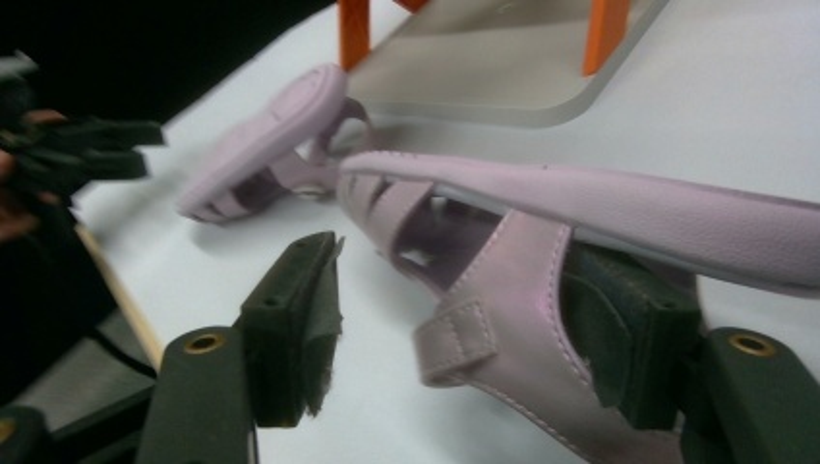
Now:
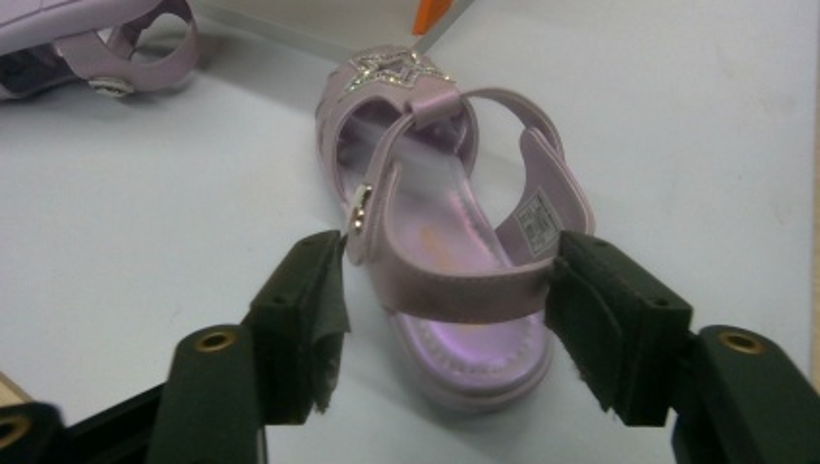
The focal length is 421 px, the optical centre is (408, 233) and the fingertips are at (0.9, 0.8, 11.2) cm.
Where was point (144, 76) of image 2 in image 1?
[331, 177]
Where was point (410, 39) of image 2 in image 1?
[582, 82]
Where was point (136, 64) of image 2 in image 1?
[325, 168]
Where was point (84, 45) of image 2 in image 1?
[288, 162]
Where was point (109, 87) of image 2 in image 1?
[307, 192]
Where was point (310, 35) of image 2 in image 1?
[478, 106]
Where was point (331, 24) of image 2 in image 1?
[500, 88]
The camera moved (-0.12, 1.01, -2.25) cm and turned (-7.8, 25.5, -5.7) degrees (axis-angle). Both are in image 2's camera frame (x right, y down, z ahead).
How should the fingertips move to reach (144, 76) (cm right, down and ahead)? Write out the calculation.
Match in image 1: (331, 177)
Lens distortion: small, but there's too little parallax to triangulate reliably
Depth ≈ 22.6 cm
Right of the camera = (x - centre x) × depth / focal length = (144 - 408) × 22.6 / 421 = -14.2 cm
Down from the camera = (y - centre y) × depth / focal length = (76 - 233) × 22.6 / 421 = -8.4 cm
From the fingertips = (right, down, depth) - fingertips = (-14.2, -8.4, 22.6) - (0.9, 0.8, 11.2) = (-15.1, -9.2, 11.4) cm
Between the fingers? no
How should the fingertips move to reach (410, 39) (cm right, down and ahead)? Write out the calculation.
Match in image 1: (582, 82)
Lens distortion: small
With the camera's turn undone = (582, 82) rotated by (7.8, -25.5, 5.7) degrees = (406, 38)
Parallax in x = 406 - 410 = -4 px, too small to triangulate
Depth ≈ 25.6 cm
Right of the camera = (x - centre x) × depth / focal length = (410 - 408) × 25.6 / 421 = 0.1 cm
Down from the camera = (y - centre y) × depth / focal length = (39 - 233) × 25.6 / 421 = -11.8 cm
From the fingertips = (right, down, depth) - fingertips = (0.1, -11.8, 25.6) - (0.9, 0.8, 11.2) = (-0.8, -12.6, 14.4) cm
Between the fingers? no
